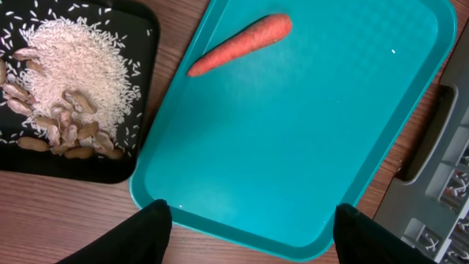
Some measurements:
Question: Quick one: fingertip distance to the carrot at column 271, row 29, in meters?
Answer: 0.225m

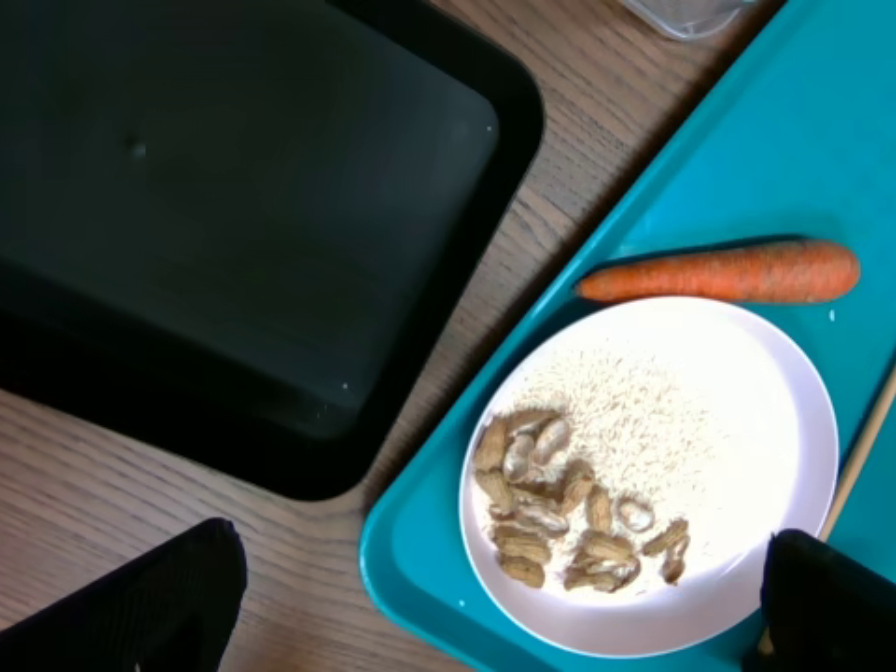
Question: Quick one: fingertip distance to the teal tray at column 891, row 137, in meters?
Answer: 0.286m

